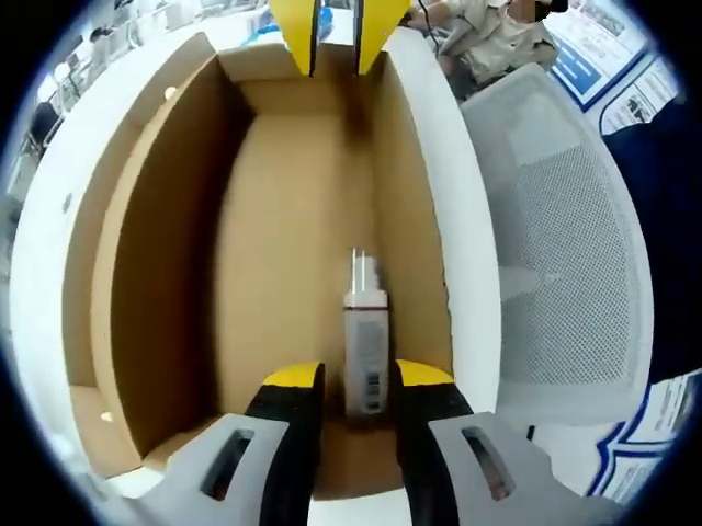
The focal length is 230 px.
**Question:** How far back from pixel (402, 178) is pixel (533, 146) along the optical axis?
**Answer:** 64 millimetres

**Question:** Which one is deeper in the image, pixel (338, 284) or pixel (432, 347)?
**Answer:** pixel (338, 284)

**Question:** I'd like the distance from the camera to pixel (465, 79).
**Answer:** 685 millimetres

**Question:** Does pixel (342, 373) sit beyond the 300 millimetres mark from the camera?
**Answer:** nope

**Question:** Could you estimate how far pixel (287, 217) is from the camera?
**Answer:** 172 millimetres

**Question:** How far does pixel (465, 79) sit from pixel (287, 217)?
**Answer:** 1042 millimetres

